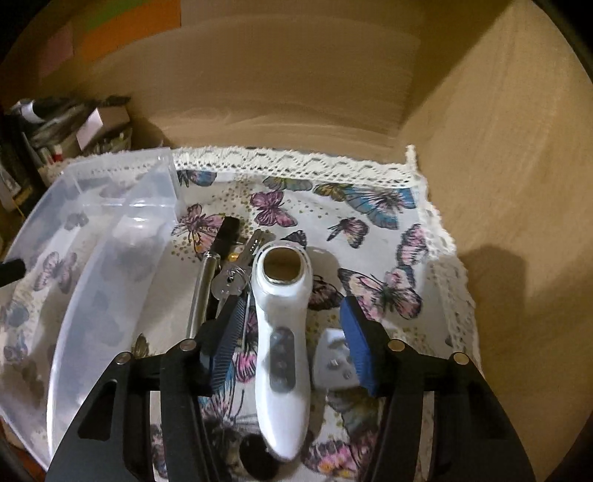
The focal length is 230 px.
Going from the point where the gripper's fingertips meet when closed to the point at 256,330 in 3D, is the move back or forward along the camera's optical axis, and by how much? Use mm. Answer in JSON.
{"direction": "forward", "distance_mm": 25}

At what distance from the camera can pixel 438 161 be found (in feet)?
0.609

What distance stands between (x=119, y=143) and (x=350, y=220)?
34.2cm

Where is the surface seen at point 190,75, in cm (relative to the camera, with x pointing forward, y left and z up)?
(23.4, 14.2, 24.1)

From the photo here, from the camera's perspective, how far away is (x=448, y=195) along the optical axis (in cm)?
17.1

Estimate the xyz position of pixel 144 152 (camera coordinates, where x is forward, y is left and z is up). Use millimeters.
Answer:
(160, 130, 83)

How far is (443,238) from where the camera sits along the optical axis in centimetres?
16.8

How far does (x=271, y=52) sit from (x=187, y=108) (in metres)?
0.150

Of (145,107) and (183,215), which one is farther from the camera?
(145,107)

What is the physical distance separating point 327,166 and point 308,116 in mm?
95

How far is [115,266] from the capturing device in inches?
6.79

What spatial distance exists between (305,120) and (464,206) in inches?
9.35

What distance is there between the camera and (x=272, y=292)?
0.140m

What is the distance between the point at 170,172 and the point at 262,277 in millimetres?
122

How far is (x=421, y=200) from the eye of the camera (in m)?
0.202

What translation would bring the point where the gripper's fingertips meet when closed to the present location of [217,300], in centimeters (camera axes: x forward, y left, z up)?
(2.6, 5.4, -0.3)

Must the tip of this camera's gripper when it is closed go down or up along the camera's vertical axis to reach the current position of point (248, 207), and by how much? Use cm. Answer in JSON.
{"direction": "up", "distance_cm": 7.5}

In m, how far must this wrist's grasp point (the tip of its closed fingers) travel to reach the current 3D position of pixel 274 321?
0.018

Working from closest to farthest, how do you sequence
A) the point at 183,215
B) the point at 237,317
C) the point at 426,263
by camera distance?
1. the point at 237,317
2. the point at 426,263
3. the point at 183,215

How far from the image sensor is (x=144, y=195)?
229mm

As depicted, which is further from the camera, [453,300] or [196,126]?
[196,126]

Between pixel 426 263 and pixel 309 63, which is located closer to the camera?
pixel 426 263

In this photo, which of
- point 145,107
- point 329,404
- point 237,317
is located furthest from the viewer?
point 145,107

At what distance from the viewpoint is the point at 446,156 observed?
0.171 metres

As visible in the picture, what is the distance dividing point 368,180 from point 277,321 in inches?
7.63

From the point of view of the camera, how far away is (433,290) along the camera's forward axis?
174 millimetres

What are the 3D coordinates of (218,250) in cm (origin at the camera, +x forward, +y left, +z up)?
(19.1, 6.2, -0.4)
